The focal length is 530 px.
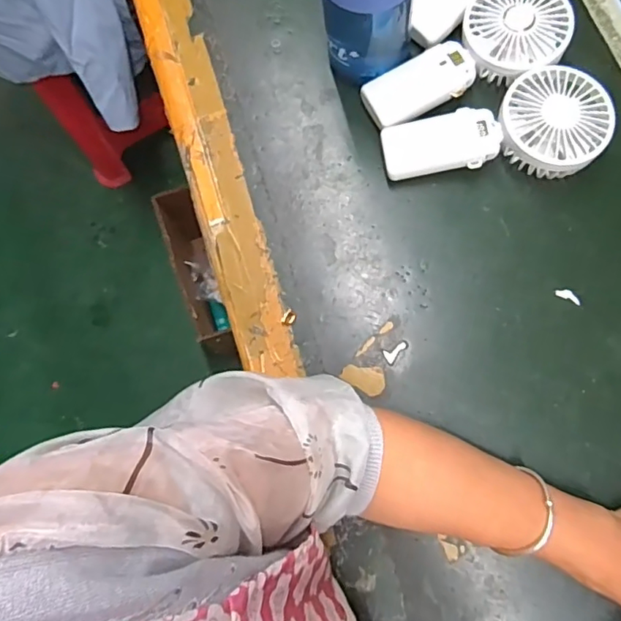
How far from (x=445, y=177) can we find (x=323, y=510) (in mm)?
279

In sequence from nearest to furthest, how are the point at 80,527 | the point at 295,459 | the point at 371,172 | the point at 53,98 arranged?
1. the point at 80,527
2. the point at 295,459
3. the point at 371,172
4. the point at 53,98

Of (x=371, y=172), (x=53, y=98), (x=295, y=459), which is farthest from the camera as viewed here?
(x=53, y=98)

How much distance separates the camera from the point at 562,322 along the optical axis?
0.404 meters

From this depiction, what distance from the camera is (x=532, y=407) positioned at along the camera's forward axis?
1.301 feet

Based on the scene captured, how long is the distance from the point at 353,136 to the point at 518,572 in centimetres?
36.6

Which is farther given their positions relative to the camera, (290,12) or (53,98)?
(53,98)

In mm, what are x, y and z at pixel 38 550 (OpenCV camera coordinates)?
(-85, 75, 183)

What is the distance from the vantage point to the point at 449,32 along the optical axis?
1.438ft

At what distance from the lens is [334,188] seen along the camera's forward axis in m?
0.445

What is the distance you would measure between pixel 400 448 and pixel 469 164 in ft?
0.750

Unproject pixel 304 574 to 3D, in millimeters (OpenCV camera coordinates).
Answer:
(-2, 144, 304)

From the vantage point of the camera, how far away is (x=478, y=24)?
1.367 feet

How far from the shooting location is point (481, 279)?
16.35 inches

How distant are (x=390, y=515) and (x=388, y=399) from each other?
8.9cm

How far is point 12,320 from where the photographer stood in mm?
1204

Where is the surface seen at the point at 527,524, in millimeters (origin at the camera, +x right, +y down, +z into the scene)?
(141, 138, 343)

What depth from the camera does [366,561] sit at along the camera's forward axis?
0.394 meters

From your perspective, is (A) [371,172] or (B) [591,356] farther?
(A) [371,172]

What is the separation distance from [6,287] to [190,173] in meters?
0.941

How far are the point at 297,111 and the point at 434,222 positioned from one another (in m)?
0.158

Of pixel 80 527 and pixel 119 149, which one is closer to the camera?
pixel 80 527

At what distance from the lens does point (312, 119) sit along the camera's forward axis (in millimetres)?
459
